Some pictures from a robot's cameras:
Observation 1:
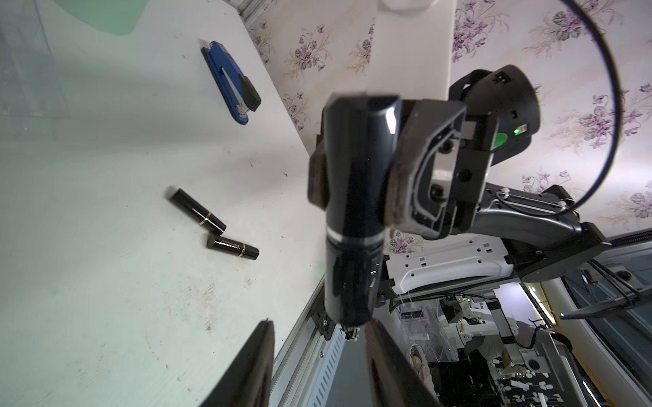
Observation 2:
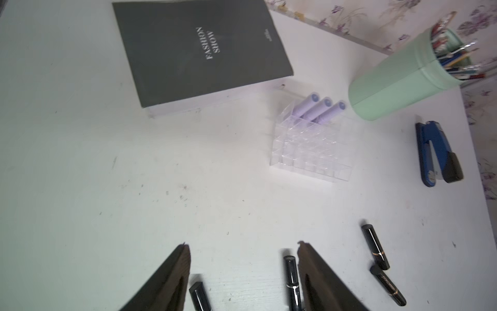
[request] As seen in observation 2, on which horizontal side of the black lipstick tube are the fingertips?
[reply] Left
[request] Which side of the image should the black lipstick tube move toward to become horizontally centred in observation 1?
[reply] Right
